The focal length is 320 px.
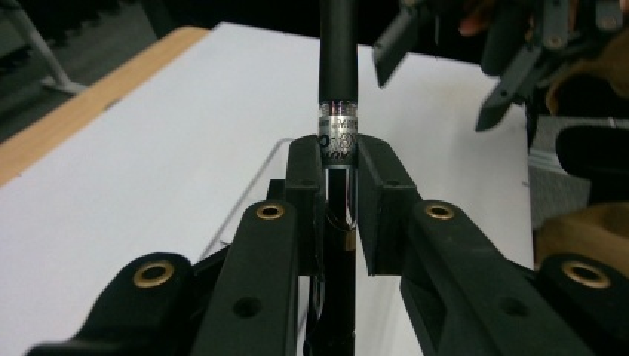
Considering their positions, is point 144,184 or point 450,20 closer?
point 450,20

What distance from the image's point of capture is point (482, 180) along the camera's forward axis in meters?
0.328

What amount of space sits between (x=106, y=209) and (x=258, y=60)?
0.305 m

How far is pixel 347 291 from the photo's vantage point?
0.294 ft

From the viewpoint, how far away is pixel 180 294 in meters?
0.054

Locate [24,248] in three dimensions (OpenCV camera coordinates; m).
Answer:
(-0.259, 0.063, 0.286)

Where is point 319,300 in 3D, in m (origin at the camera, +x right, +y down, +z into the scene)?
(0.001, 0.034, 0.089)

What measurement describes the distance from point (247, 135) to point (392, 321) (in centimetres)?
25.2

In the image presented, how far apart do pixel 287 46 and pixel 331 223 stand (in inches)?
19.28

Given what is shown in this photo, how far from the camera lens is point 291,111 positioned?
1.338ft

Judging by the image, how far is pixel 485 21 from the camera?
0.708 ft

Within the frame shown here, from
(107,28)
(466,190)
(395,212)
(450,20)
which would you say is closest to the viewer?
(395,212)

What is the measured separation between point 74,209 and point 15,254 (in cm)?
5.6

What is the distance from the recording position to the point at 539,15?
16.0 cm

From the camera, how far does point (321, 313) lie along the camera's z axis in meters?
0.089

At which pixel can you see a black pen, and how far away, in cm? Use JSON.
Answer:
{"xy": [338, 51], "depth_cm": 8.8}

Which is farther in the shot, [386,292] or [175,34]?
[175,34]

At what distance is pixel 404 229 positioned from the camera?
0.250 feet
